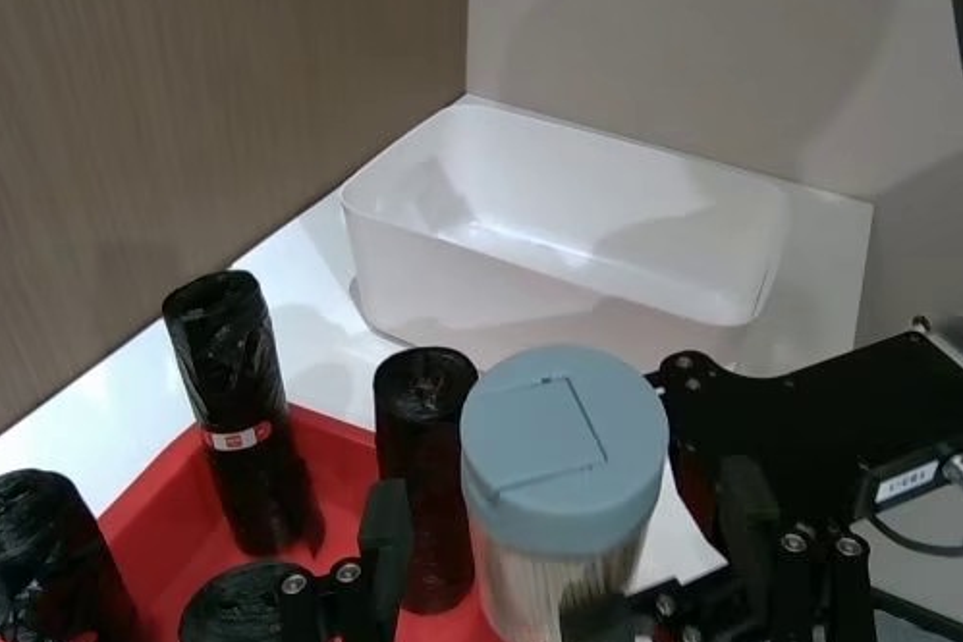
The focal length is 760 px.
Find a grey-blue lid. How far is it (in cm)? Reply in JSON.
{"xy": [562, 423], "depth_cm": 17.6}
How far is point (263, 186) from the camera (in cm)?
65.1
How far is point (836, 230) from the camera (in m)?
0.748
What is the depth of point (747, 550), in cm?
16.4
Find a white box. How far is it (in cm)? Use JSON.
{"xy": [512, 230], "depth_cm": 70.0}
